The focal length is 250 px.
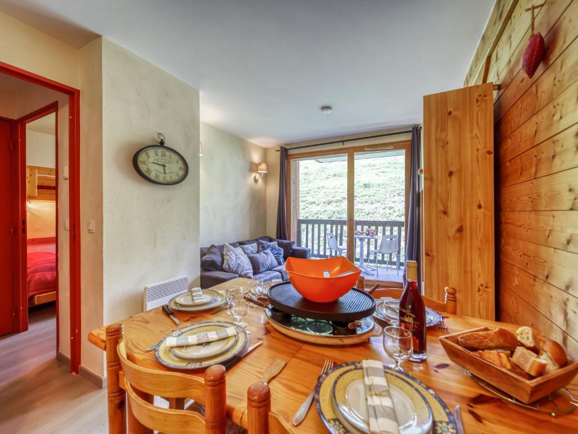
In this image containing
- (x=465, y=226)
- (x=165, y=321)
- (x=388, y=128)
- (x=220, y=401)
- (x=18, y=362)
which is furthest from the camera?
(x=388, y=128)

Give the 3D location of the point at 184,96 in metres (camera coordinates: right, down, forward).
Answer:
(-1.03, -1.18, 2.45)

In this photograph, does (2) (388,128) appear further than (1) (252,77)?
Yes

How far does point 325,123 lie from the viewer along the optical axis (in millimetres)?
3727

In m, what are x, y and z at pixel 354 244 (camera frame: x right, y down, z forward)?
(1.15, 0.49, 4.37)

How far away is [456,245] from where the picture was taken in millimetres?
1619

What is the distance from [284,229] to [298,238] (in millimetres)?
686

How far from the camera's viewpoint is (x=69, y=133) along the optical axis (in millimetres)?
1941

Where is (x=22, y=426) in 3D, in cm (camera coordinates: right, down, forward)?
(-164, 129, 153)

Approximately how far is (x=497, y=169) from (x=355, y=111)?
2.02 m

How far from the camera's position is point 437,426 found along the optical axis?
536mm

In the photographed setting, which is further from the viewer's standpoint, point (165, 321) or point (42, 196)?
point (42, 196)

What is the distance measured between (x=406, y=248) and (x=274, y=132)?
283 centimetres

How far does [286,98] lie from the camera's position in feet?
9.36

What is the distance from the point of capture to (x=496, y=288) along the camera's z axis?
1601mm

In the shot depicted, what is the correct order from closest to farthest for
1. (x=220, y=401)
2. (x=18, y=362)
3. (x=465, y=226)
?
(x=220, y=401)
(x=465, y=226)
(x=18, y=362)

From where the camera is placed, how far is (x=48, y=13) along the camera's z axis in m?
1.60

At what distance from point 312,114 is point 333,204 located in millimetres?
2077

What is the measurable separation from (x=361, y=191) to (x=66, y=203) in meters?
4.17

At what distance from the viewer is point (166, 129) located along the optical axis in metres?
2.26

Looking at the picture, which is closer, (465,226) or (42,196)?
(465,226)

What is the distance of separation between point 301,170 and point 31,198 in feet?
15.1

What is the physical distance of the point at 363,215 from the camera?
519 cm
